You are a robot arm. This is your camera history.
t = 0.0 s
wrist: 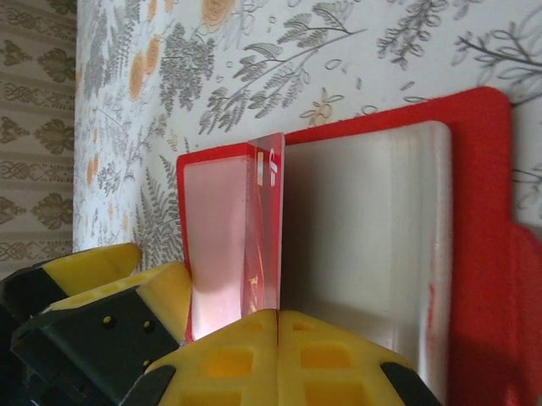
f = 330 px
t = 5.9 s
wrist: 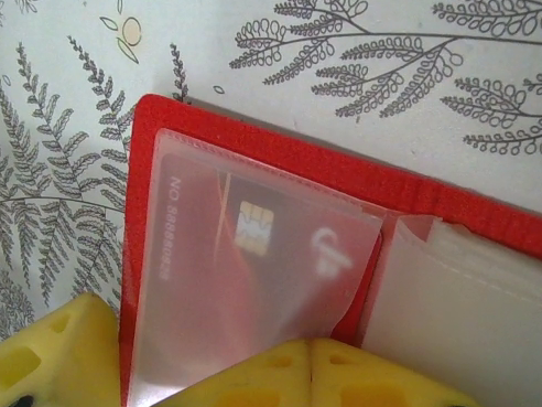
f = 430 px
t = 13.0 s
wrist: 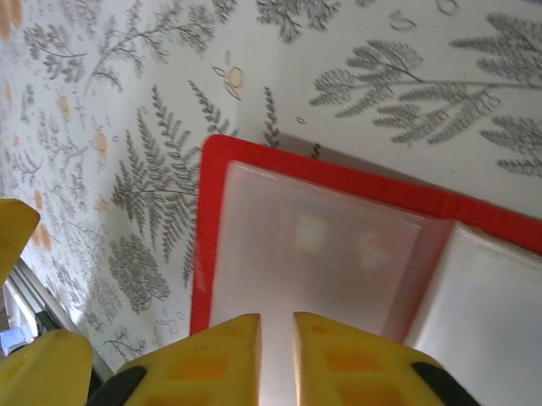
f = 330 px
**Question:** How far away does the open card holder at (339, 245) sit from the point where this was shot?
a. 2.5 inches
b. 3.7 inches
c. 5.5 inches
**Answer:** b

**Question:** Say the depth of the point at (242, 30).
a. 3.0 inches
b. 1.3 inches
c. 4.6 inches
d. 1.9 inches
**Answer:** c

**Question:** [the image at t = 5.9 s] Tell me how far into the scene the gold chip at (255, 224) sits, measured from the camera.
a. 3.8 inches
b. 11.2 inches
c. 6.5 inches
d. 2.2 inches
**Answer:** a

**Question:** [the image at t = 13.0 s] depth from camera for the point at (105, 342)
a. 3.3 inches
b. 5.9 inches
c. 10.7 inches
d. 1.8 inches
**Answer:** c

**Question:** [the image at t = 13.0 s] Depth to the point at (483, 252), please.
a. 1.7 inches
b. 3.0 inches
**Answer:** b

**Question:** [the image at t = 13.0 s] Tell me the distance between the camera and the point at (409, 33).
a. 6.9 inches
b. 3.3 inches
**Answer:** b

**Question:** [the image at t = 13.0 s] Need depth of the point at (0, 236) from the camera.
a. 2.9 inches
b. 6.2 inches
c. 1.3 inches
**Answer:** b

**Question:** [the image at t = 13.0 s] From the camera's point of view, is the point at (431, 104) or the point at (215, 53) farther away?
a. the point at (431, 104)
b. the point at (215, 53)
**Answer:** b

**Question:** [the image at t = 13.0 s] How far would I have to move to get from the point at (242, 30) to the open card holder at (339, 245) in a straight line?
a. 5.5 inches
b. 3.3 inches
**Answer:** b

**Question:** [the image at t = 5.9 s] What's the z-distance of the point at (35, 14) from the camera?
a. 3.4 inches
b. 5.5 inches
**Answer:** b

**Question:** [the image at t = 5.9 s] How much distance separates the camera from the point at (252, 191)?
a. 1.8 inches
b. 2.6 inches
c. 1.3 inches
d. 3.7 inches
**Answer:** d

